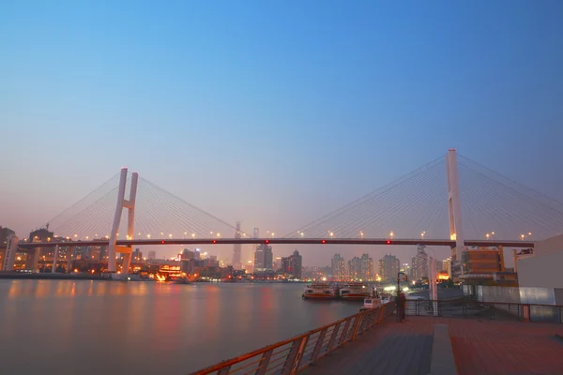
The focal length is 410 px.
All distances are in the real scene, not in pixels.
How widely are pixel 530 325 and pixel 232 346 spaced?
51.2ft

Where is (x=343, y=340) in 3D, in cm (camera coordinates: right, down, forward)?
(187, 459, 1236)

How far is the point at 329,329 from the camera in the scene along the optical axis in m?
26.9

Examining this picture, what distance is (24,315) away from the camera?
37875 millimetres

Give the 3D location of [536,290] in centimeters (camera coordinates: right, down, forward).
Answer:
(1454, 586, 2356)

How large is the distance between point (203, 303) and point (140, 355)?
39.5 meters

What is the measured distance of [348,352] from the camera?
11461 mm

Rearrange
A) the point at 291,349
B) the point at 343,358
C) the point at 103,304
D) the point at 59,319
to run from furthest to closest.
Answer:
the point at 103,304, the point at 59,319, the point at 343,358, the point at 291,349

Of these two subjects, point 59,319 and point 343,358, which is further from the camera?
point 59,319

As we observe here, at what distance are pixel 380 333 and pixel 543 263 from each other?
44.4 ft

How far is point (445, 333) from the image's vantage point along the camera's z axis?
11.2m

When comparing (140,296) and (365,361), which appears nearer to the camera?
(365,361)

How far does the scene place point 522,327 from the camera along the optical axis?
17.1m

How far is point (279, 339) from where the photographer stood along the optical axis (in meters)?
27.3

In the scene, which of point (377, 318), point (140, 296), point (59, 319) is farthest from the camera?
point (140, 296)

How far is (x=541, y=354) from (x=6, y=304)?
54.1 metres

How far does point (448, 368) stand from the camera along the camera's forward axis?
7.44 metres

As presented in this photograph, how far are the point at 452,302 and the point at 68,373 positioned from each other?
31938 mm

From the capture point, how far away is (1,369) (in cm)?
1800

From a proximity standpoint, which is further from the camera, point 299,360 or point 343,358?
point 343,358

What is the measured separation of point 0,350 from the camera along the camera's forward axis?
22.4m

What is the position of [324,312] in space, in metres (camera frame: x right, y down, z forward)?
(5.21, 15.29, 50.41)

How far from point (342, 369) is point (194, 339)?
763 inches
